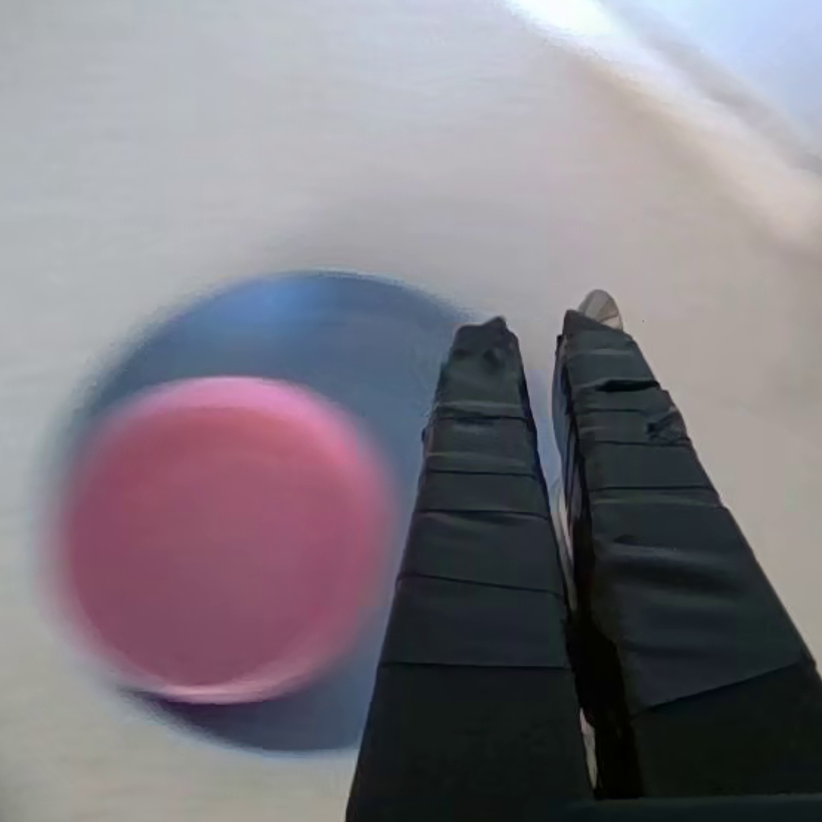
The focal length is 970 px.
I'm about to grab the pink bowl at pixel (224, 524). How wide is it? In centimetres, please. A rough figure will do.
12 cm

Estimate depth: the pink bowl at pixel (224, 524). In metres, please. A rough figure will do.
0.37 m

